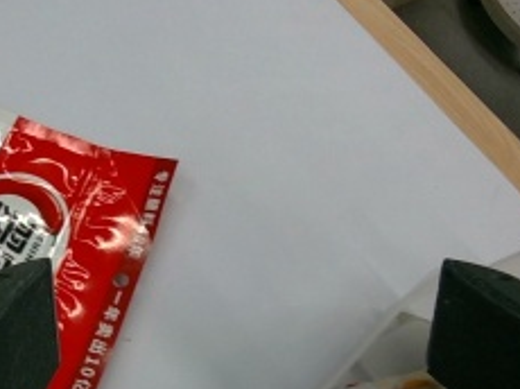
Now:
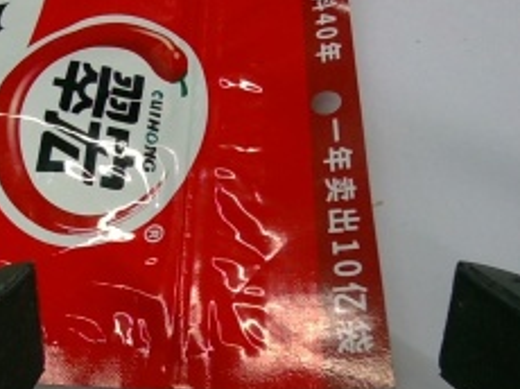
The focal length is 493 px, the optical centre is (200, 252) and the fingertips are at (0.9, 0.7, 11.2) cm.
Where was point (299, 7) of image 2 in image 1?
[134, 216]
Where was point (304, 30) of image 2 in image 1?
[129, 231]
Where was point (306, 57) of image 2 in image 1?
[123, 248]
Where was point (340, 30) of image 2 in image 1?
[146, 241]
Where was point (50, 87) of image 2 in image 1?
out of view
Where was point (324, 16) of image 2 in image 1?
[142, 228]
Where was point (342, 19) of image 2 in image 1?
[150, 234]
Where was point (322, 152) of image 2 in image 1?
[105, 307]
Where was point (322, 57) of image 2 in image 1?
[130, 252]
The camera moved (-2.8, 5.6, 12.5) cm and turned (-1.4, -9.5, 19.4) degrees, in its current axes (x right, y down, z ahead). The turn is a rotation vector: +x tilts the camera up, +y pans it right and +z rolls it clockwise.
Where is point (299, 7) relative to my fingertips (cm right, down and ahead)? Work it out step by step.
Match in image 1: (134, 216)
Lens distortion: small
With the camera's turn undone = (134, 216) rotated by (1.4, 9.5, -19.4) degrees = (204, 215)
Shift in y = 215 - 7 = 208 px
Pixels from centre = 215 - 252 = -37 px
Depth = (focal length · move down - pixels from centre · move ahead) / shift = (493 · 5.6 - (-37) · 12.5) / 208 = (2760.8 - (-462.5)) / 208 = 3223.3 / 208 = 15.5 cm
Right of the camera = (x - centre x) · depth / focal length = (299 - 200) · 15.5 / 493 = 3.1 cm
Down from the camera = (y - centre y) · depth / focal length = (7 - 252) · 15.5 / 493 = -7.7 cm
Offset = (right, down, depth) - fingertips = (3.1, -7.7, 15.5) - (0.9, 0.7, 11.2) = (2.2, -8.4, 4.3) cm
Between the fingers? no
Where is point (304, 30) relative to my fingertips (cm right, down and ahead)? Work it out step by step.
Match in image 1: (129, 231)
Lens distortion: small
With the camera's turn undone = (129, 231) rotated by (1.4, 9.5, -19.4) degrees = (205, 230)
Shift in y = 230 - 30 = 200 px
Pixels from centre = 230 - 252 = -22 px
Depth = (focal length · move down - pixels from centre · move ahead) / shift = (493 · 5.6 - (-22) · 12.5) / 200 = (2760.8 - (-275)) / 200 = 3035.8 / 200 = 15.2 cm
Right of the camera = (x - centre x) · depth / focal length = (304 - 200) · 15.2 / 493 = 3.2 cm
Down from the camera = (y - centre y) · depth / focal length = (30 - 252) · 15.2 / 493 = -6.8 cm
Offset = (right, down, depth) - fingertips = (3.2, -6.8, 15.2) - (0.9, 0.7, 11.2) = (2.3, -7.5, 4.0) cm
Between the fingers? no
